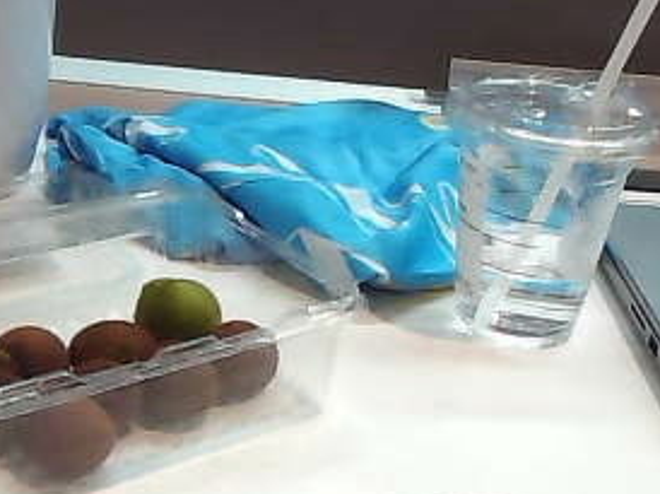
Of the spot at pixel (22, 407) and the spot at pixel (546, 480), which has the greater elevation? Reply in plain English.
It's the spot at pixel (22, 407).
